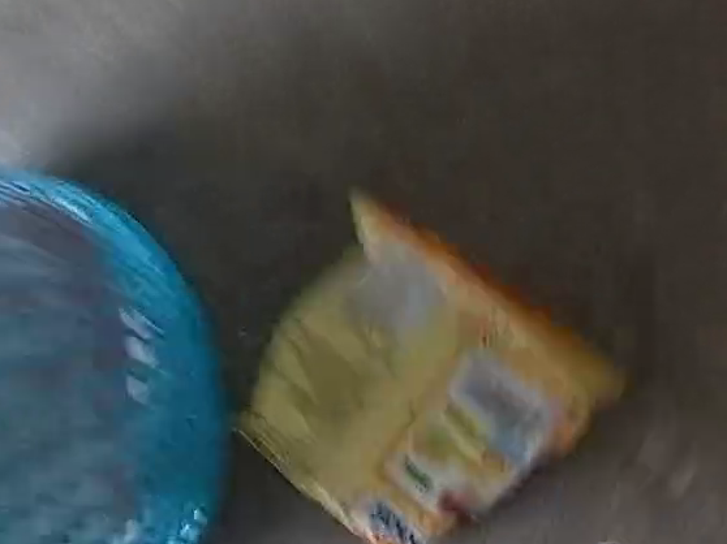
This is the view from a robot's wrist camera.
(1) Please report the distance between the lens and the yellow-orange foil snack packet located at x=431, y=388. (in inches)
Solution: Around 9.2 in.
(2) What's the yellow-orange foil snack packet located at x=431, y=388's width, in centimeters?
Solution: Around 8.8 cm.
